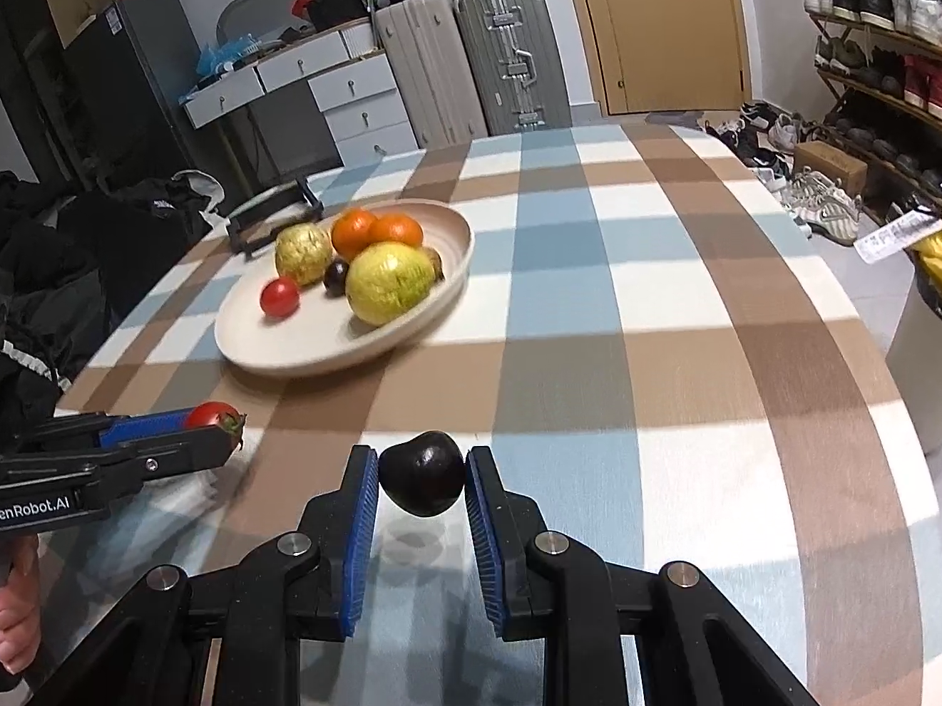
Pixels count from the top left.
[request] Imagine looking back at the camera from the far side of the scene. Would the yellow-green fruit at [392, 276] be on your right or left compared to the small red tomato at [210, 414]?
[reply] Left
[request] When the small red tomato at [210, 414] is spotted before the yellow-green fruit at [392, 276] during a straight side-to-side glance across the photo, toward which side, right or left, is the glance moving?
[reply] Right
